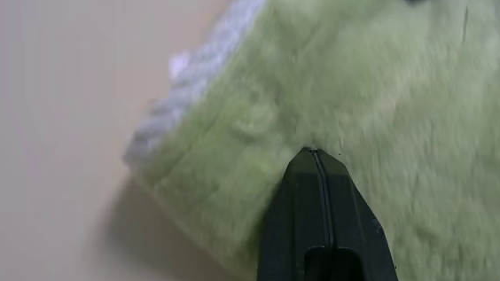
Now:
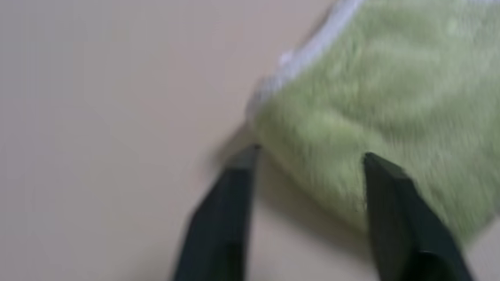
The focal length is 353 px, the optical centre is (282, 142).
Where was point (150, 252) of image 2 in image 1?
out of view
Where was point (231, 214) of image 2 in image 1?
on the gripper
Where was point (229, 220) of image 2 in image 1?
on the gripper
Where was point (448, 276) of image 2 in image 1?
on the gripper
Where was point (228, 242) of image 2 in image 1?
on the gripper
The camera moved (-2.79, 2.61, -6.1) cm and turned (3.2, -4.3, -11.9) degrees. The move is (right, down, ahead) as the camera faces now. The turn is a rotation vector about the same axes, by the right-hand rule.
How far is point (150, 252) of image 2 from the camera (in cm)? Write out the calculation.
Match in image 1: out of view, so can't triangulate
Depth ≈ 17.7 cm
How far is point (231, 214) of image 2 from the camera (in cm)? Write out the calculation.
Match in image 1: it moves with the camera, so can't triangulate
Depth ≈ 9.0 cm
